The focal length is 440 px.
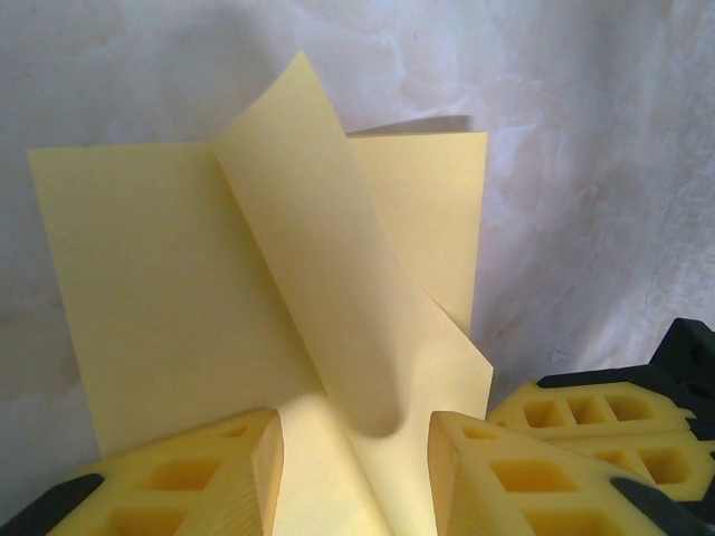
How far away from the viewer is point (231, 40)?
0.230 feet

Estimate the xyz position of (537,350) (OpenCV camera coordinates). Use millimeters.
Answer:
(74, 31, 174)

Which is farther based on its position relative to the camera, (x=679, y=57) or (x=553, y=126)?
(x=679, y=57)

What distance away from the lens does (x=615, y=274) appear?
212 mm

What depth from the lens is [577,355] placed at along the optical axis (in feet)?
0.668

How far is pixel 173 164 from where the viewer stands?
69mm

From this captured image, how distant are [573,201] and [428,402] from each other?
9.6cm

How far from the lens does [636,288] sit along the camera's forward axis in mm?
241

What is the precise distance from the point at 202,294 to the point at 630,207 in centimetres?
20.8

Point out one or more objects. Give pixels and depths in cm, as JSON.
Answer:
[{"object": "sheet", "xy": [145, 290], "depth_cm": 7.0}]

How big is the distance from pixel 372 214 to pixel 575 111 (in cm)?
10.0

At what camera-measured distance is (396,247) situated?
105 mm

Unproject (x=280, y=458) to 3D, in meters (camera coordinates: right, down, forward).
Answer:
(-0.015, 0.040, 0.094)

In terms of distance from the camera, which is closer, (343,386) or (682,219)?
(343,386)

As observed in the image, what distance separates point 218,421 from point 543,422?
0.105 meters

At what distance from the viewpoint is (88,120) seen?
0.197 ft

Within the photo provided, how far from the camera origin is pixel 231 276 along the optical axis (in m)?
0.080

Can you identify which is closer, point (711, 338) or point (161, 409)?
point (161, 409)
